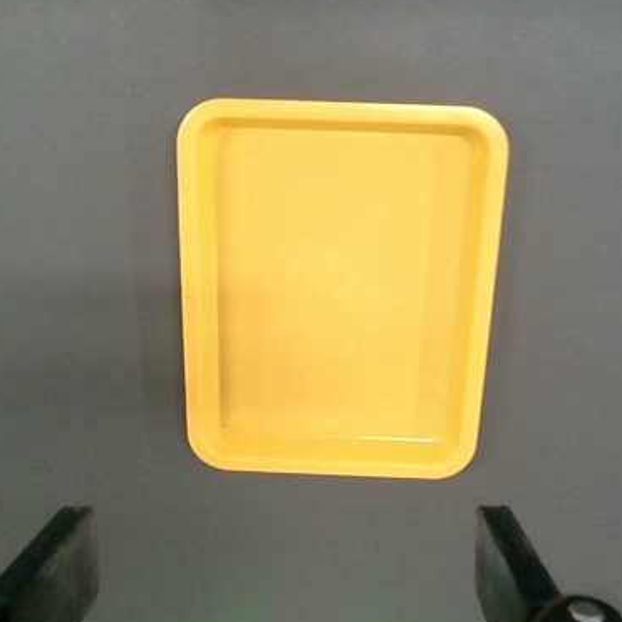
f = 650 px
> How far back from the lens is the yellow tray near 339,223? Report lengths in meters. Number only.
0.564
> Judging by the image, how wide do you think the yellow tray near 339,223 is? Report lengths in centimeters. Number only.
26.5
